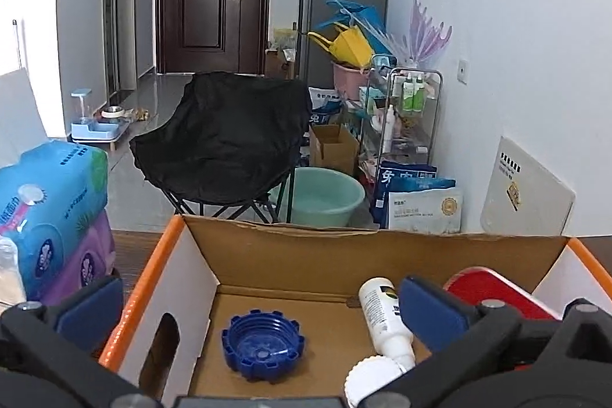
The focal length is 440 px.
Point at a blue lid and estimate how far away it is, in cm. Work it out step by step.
Pixel: (262, 344)
Opposite edges: (222, 343), (303, 346)
Size in the image = sqrt((303 - 222)**2 + (346 - 343)**2) = 81 px
True size ~ 5.2 cm
Depth = focal length * true size / size in the image = 440 * 5.2 / 81 = 28.2 cm
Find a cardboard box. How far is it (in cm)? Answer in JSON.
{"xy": [211, 271], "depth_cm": 33.1}
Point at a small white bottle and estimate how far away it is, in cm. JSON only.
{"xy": [392, 339], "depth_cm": 26.8}
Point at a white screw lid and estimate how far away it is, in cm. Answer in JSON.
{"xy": [372, 373], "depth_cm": 23.2}
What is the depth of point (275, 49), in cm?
416.0
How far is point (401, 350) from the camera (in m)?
0.259
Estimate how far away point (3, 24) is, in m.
2.149
